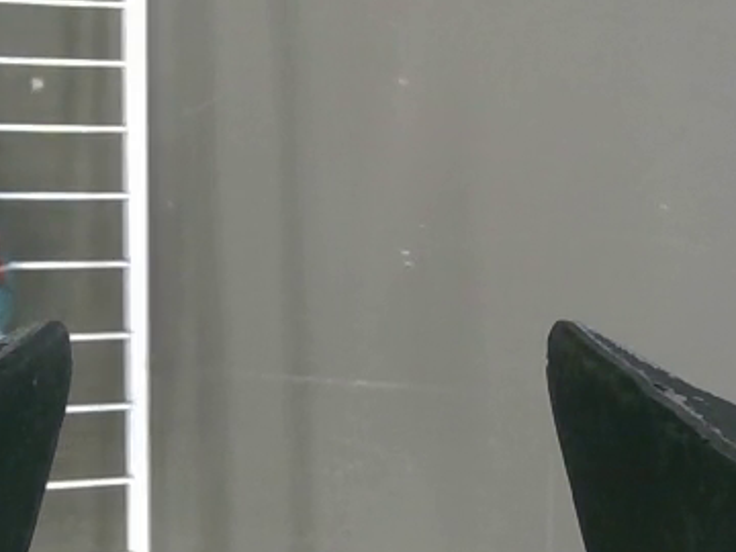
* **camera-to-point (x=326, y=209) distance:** 36.7 cm
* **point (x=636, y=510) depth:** 11.2 cm
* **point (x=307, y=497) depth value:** 34.9 cm
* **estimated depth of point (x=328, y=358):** 35.9 cm
